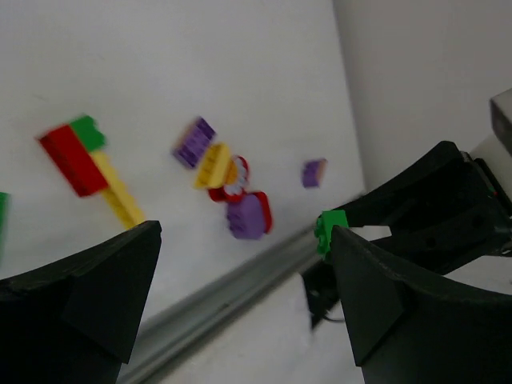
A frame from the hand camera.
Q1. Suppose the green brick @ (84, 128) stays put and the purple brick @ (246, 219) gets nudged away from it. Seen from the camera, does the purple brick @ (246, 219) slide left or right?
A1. right

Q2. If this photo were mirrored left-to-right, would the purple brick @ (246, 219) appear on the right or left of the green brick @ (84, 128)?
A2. left

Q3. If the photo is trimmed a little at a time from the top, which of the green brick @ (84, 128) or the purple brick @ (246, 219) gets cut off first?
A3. the green brick

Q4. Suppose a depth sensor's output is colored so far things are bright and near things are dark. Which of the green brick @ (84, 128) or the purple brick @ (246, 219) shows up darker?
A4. the green brick

